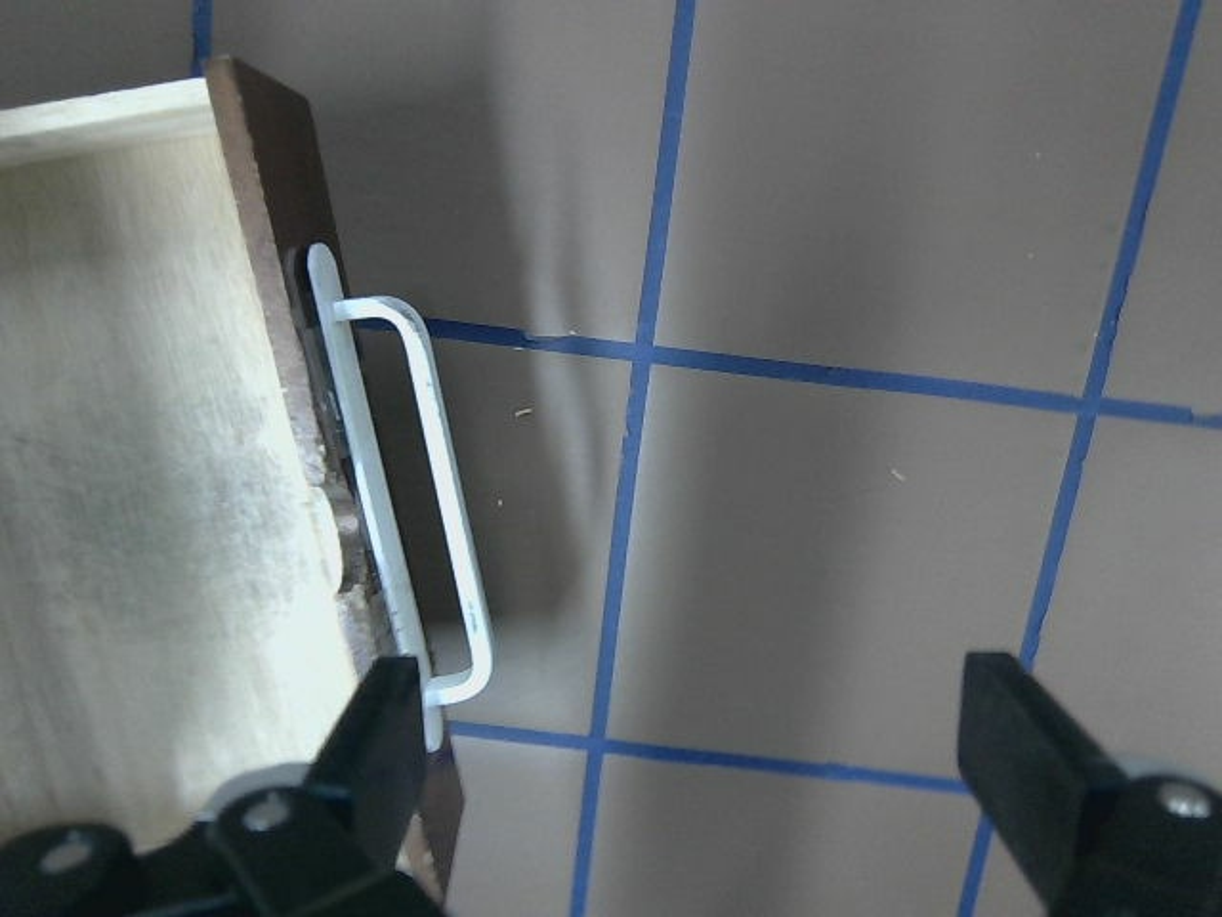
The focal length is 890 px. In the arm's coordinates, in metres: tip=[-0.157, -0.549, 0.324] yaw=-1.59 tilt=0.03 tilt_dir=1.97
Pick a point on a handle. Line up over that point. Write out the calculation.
Handle: pixel (443, 688)
Going straight down, the gripper lands at: (676, 395)
Error right in the picture ≈ -0.095 m
Error up in the picture ≈ -0.096 m
Picture right, in the arm's axes = (cos(yaw), sin(yaw)) = (cos(-1.59), sin(-1.59)) = (-0.019, -1.000)
Picture up, in the arm's axes = (-sin(yaw), cos(yaw)) = (1.000, -0.019)
Move = error right * picture right + error up * picture up = -0.095 * (-0.019, -1.000) + (-0.096) * (1.000, -0.019) = (-0.094, 0.097) m
Goal = tip + move = (-0.157, -0.549) + (-0.094, 0.097) = (-0.251, -0.452) m
Distance to move = sqrt((-0.094)^2 + 0.097^2) = 0.135 m
Lined up before moving (within 0.02 m)? 0.135 >= 0.02, so no
